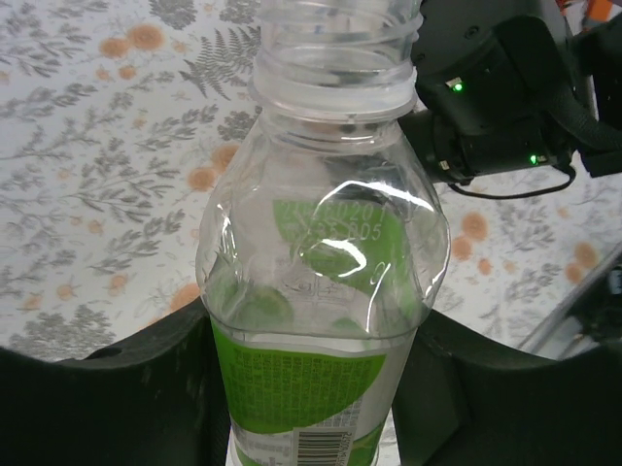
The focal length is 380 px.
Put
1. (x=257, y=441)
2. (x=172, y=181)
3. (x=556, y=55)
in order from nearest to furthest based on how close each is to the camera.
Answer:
(x=257, y=441) < (x=556, y=55) < (x=172, y=181)

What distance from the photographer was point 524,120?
21.6cm

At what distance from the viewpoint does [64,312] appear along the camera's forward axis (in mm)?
359

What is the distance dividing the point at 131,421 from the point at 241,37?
536mm

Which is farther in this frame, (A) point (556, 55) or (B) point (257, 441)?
(A) point (556, 55)

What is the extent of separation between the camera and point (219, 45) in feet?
1.62

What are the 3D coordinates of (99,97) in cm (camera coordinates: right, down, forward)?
(-23.8, -15.7, 43.3)

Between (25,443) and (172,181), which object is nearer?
(25,443)

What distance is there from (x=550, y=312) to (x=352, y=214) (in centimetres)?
52.9

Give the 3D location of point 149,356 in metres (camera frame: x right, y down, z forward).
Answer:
(-0.031, 0.024, 0.074)

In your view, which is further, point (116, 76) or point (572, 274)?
point (572, 274)

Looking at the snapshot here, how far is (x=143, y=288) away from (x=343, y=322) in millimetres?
350

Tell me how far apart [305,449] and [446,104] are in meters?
0.18

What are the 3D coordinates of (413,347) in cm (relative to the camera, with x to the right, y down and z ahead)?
(2.6, 2.7, 9.1)

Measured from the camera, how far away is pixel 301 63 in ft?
0.24

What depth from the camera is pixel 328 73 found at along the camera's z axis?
7.4 cm

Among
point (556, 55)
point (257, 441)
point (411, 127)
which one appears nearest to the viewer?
point (257, 441)

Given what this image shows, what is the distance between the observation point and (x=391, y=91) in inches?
2.94

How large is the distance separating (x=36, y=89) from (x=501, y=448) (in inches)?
20.70

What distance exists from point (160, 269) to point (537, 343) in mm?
460

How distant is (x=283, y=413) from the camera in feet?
0.29

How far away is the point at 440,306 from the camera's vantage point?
0.46m

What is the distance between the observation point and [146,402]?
0.07 meters
